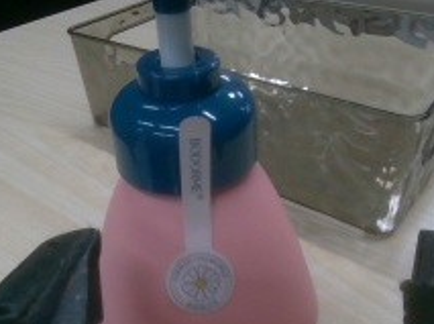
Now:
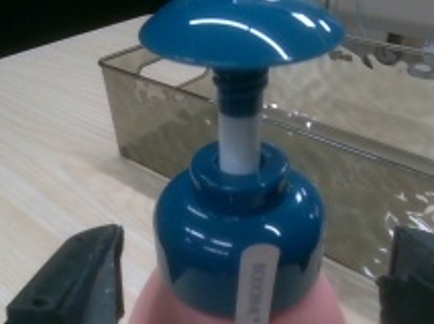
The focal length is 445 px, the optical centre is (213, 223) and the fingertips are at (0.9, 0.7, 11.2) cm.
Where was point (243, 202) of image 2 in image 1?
[183, 91]
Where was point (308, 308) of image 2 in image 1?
[246, 192]
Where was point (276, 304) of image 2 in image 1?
[215, 181]
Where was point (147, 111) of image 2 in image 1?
[118, 76]
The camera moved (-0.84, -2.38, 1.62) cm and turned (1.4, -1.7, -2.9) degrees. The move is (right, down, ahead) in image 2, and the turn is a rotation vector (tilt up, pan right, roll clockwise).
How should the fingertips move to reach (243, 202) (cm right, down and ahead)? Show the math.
Same point in image 1: (183, 91)
Lens distortion: small
Corrected for the turn = (183, 91) rotated by (-1.4, 1.7, 2.9) degrees = (203, 102)
Parallax in y = 102 - 202 = -100 px
Pixels from centre = 102 - 223 = -121 px
Depth = (focal length * move down - pixels from centre * move ahead) / parallax = (445 * (-2.38) - (-121) * 1.62) / (-100) = (-1059.1 - (-196.02)) / (-100) = -863.08 / (-100) = 8.6 cm
Right of the camera = (x - centre x) * depth / focal length = (243 - 213) * 8.6 / 445 = 0.6 cm
Down from the camera = (y - centre y) * depth / focal length = (202 - 223) * 8.6 / 445 = -0.4 cm
Offset = (right, down, depth) - fingertips = (0.6, -0.4, 8.6) - (0.9, 0.7, 11.2) = (-0.3, -1.1, -2.6) cm
Is that point where the fingertips would close? no
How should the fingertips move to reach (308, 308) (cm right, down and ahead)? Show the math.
Same point in image 1: (246, 192)
Lens distortion: small
Corrected for the turn = (246, 192) rotated by (-1.4, 1.7, 2.9) degrees = (261, 205)
Parallax in y = 205 - 308 = -103 px
Pixels from centre = 205 - 223 = -18 px
Depth = (focal length * move down - pixels from centre * move ahead) / parallax = (445 * (-2.38) - (-18) * 1.62) / (-103) = (-1059.1 - (-29.16)) / (-103) = -1029.94 / (-103) = 10.0 cm
Right of the camera = (x - centre x) * depth / focal length = (308 - 213) * 10.0 / 445 = 2.1 cm
Down from the camera = (y - centre y) * depth / focal length = (308 - 223) * 10.0 / 445 = 1.9 cm
Offset = (right, down, depth) - fingertips = (2.1, 1.9, 10.0) - (0.9, 0.7, 11.2) = (1.2, 1.2, -1.2) cm
Is that point where the fingertips would close? yes
